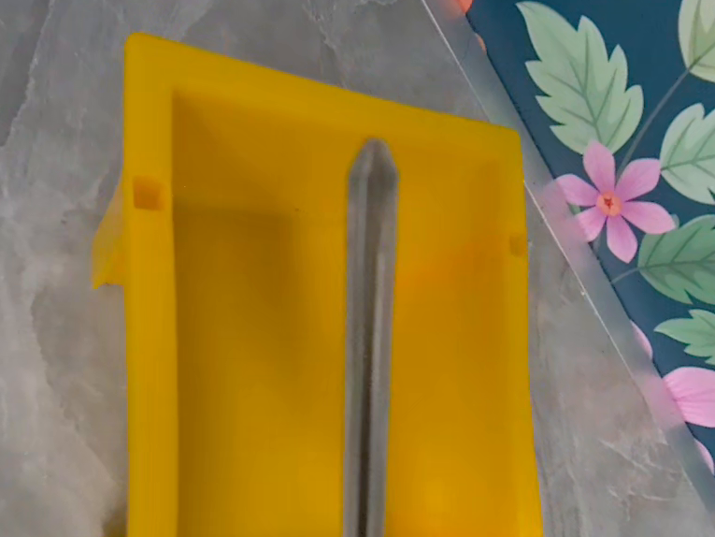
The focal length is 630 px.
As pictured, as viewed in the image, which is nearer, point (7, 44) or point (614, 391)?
point (7, 44)

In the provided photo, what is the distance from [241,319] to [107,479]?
6.7cm

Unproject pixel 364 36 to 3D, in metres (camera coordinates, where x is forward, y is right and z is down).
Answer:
(0.295, 0.003, -0.091)

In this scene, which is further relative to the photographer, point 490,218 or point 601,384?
point 601,384

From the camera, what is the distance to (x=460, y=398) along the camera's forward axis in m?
0.205

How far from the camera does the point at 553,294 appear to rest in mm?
327

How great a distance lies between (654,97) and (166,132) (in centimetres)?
23.8

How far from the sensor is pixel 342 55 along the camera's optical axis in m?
0.285

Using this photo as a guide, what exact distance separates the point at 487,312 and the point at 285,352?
0.077m

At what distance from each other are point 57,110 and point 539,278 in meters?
0.225

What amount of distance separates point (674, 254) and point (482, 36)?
0.143 meters

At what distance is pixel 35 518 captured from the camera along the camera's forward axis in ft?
0.614

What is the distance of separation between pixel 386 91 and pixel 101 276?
0.150m

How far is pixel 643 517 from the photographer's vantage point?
1.069 ft

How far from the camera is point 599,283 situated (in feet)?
1.146

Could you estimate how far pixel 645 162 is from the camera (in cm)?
31.9

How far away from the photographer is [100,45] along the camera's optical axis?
0.762 feet

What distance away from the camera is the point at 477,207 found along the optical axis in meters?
0.209

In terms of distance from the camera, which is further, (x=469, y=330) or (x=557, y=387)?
(x=557, y=387)

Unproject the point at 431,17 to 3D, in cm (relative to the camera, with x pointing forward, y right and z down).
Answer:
(32.2, 3.5, -10.7)

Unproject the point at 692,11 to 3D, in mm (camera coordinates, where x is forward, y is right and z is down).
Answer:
(277, 138, -95)

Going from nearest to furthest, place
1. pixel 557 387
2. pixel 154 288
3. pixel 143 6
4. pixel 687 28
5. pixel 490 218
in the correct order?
1. pixel 154 288
2. pixel 490 218
3. pixel 143 6
4. pixel 687 28
5. pixel 557 387

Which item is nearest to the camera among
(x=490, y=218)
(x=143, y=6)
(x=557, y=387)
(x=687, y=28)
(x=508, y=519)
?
(x=508, y=519)
